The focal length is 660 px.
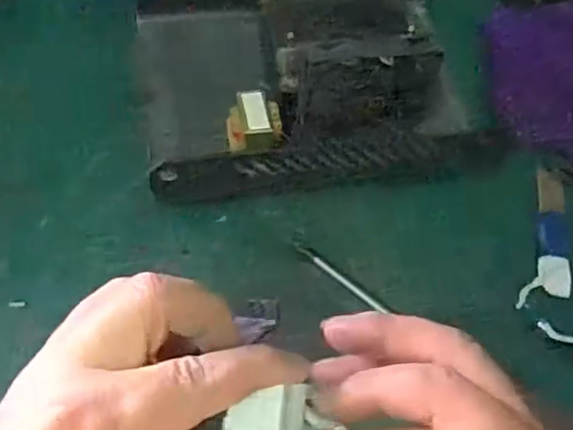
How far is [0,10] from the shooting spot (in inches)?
21.84

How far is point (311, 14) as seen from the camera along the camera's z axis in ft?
1.598

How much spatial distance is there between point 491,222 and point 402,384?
9.85 inches

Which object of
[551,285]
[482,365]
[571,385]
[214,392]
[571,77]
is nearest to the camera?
[214,392]

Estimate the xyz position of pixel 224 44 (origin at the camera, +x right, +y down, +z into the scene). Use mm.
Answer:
(-45, -122, 484)

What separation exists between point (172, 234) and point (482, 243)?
19.6 cm

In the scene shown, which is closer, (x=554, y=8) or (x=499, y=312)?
(x=499, y=312)

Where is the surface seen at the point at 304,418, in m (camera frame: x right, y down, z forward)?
(0.006, 0.069, 0.220)

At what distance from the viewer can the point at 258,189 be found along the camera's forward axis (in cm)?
42.3

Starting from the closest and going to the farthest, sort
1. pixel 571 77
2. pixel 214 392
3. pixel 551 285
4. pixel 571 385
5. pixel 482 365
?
pixel 214 392 → pixel 482 365 → pixel 571 385 → pixel 551 285 → pixel 571 77

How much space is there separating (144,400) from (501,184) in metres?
0.330

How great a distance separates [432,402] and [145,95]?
336 millimetres

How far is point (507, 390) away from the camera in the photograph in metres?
0.220

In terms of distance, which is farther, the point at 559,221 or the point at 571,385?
the point at 559,221

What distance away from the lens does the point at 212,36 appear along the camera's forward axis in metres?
0.484

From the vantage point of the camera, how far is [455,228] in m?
0.427

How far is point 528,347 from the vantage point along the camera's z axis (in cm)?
38.5

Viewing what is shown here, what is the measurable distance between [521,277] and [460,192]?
67 millimetres

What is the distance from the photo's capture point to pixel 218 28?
485 mm

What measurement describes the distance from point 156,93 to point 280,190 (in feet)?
0.385

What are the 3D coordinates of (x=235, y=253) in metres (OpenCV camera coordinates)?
(-0.032, 0.025, 0.411)

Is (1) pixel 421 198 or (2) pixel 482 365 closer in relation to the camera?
(2) pixel 482 365

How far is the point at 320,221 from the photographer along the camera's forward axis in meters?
0.424
